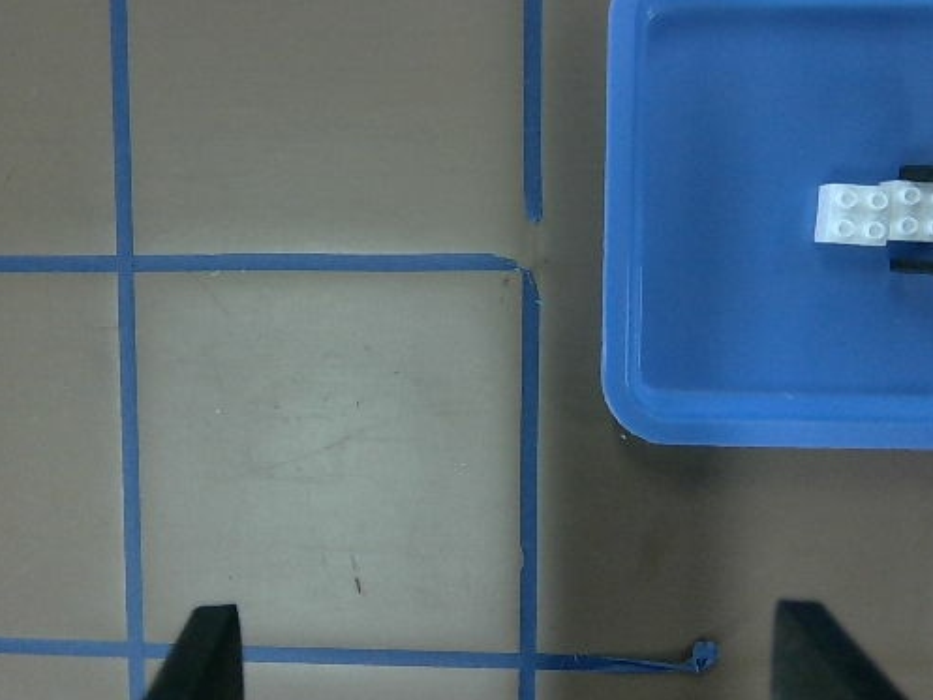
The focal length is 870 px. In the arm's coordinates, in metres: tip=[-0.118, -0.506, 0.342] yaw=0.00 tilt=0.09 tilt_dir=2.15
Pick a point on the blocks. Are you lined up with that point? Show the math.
Blocks: pixel (885, 216)
Spot straight below the gripper: (501, 375)
Gap right in the image ≈ 0.209 m
Gap up in the image ≈ 0.086 m
Image right, in the arm's axes = (cos(yaw), sin(yaw)) = (cos(0.00), sin(0.00)) = (1.000, 0.000)
Image up, in the arm's axes = (-sin(yaw), cos(yaw)) = (0.000, 1.000)
Move = gap right · image right + gap up · image up = 0.209 · (1.000, 0.000) + 0.086 · (0.000, 1.000) = (0.209, 0.086) m
Target = tip + move = (-0.118, -0.506) + (0.209, 0.086) = (0.091, -0.420) m
Length of the move = √(0.209² + 0.086²) = 0.226 m
Lined up (within 0.02 m)? 0.226 ≥ 0.02, so no
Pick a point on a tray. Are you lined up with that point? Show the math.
Tray: pixel (627, 224)
Spot straight below the gripper: (501, 375)
Gap right in the image ≈ 0.070 m
Gap up in the image ≈ 0.085 m
Image right, in the arm's axes = (cos(yaw), sin(yaw)) = (cos(0.00), sin(0.00)) = (1.000, 0.000)
Image up, in the arm's axes = (-sin(yaw), cos(yaw)) = (0.000, 1.000)
Move = gap right · image right + gap up · image up = 0.070 · (1.000, 0.000) + 0.085 · (0.000, 1.000) = (0.070, 0.085) m
Target = tip + move = (-0.118, -0.506) + (0.070, 0.085) = (-0.048, -0.421) m
Length of the move = √(0.070² + 0.085²) = 0.110 m
Lined up (within 0.02 m)? 0.110 ≥ 0.02, so no
